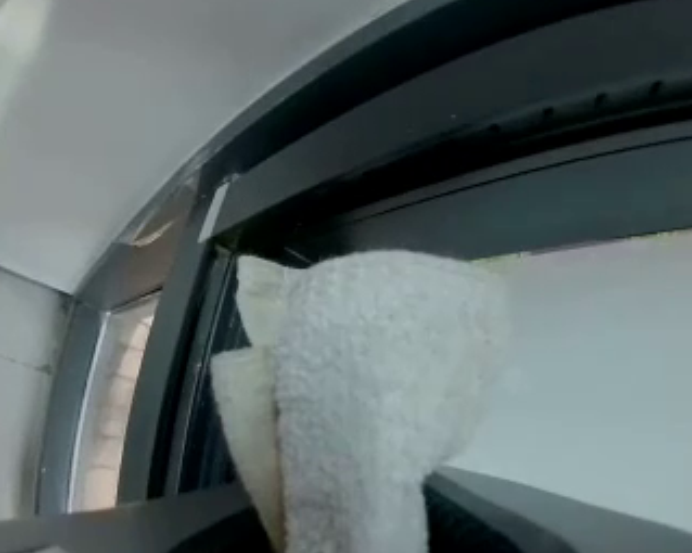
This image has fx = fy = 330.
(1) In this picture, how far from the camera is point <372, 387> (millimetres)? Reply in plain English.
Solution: From the viewpoint of this photo, point <372, 387> is 75 millimetres away.
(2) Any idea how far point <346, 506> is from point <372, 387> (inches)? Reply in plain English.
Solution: Point <346, 506> and point <372, 387> are 1.2 inches apart.
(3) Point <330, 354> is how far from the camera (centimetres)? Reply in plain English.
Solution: Point <330, 354> lies at roughly 7.8 centimetres from the camera.
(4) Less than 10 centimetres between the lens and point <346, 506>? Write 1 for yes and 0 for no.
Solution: 1
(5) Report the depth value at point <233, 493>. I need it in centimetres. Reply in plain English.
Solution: From the lens, point <233, 493> is about 7.8 centimetres away.
